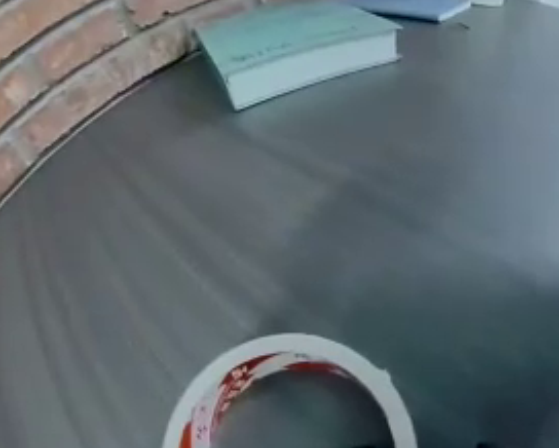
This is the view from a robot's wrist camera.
Input: Relative to the camera, is the surface at [381, 175] nearer than the roll at [282, 352]?
Options: No | Yes
Output: No
Input: With the surface at [412, 407] as zero, what's the depth of the surface at [416, 124]?
Options: 20cm | 4cm | 12cm | 7cm
Output: 12cm
Input: Need depth of the surface at [148, 280] from the camera.
Options: 31cm | 11cm | 19cm | 7cm
Output: 19cm
Input: Give the depth of the surface at [331, 157] relative to the camera.
Options: 21cm | 11cm
Output: 21cm
